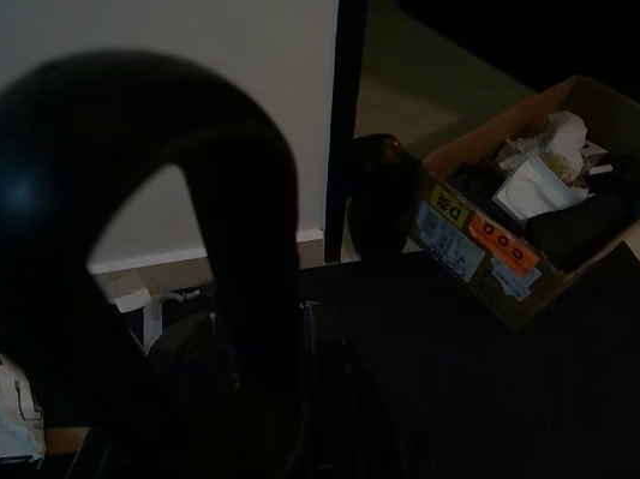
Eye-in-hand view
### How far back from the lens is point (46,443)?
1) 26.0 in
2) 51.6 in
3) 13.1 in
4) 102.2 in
1

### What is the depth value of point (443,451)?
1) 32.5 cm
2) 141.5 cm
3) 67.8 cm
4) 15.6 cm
3

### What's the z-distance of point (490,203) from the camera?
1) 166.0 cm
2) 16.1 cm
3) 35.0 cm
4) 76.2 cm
4

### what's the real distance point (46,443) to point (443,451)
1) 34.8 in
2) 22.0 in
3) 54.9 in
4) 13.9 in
2

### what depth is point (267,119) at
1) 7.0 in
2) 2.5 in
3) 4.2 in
2

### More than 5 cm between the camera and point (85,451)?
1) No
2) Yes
2

